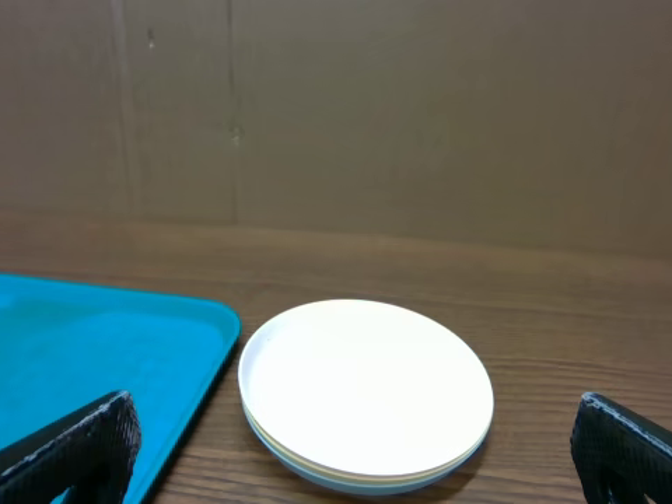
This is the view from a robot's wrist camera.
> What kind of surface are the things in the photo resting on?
They are resting on a brown surface with a wood-grain look.
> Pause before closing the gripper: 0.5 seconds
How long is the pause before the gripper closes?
0.5 seconds
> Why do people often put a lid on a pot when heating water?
A lid keeps the heat in, so the water boils sooner.
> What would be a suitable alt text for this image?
A gripper's view of a stack of round plates with a white one on top, beside a blue tray.
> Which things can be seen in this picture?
Stacked plates, a blue tray, gripper fingers, a brown wall
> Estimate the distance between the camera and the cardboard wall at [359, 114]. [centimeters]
approx. 58.1 cm
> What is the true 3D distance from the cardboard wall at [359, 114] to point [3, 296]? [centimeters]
approx. 43.6 cm
